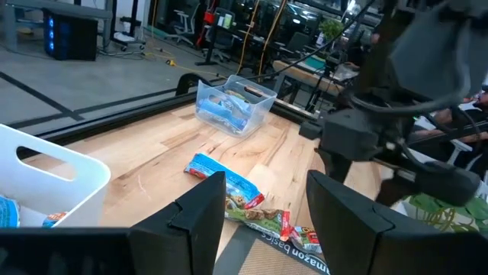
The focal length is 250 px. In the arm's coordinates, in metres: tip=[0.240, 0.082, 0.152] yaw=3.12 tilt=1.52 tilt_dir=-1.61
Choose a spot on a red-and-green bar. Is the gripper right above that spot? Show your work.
Red-and-green bar: at (275, 220)
Going straight down, the gripper lands: below the image
Gap right in the image ≈ 0.075 m
Gap up in the image ≈ 0.157 m
Image right, in the arm's axes = (cos(yaw), sin(yaw)) = (cos(3.12), sin(3.12)) = (-1.000, 0.022)
Image up, in the arm's axes = (-sin(yaw), cos(yaw)) = (-0.022, -1.000)
Move = gap right × image right + gap up × image up = 0.075 × (-1.000, 0.022) + 0.157 × (-0.022, -1.000) = (-0.078, -0.155) m
Goal = tip + move = (0.240, 0.082) + (-0.078, -0.155) = (0.162, -0.073) m
Distance to move = √((-0.078)² + (-0.155)²) = 0.174 m
Lined up (within 0.02 m)? 0.174 ≥ 0.02, so no
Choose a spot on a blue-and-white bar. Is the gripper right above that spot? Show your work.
Blue-and-white bar: at (238, 184)
Going straight down, the gripper lands: below the image
Gap right in the image ≈ 0.020 m
Gap up in the image ≈ 0.198 m
Image right, in the arm's axes = (cos(yaw), sin(yaw)) = (cos(3.12), sin(3.12)) = (-1.000, 0.022)
Image up, in the arm's axes = (-sin(yaw), cos(yaw)) = (-0.022, -1.000)
Move = gap right × image right + gap up × image up = 0.020 × (-1.000, 0.022) + 0.198 × (-0.022, -1.000) = (-0.024, -0.198) m
Goal = tip + move = (0.240, 0.082) + (-0.024, -0.198) = (0.216, -0.116) m
Distance to move = √((-0.024)² + (-0.198)²) = 0.199 m
Lined up (within 0.02 m)? 0.199 ≥ 0.02, so no
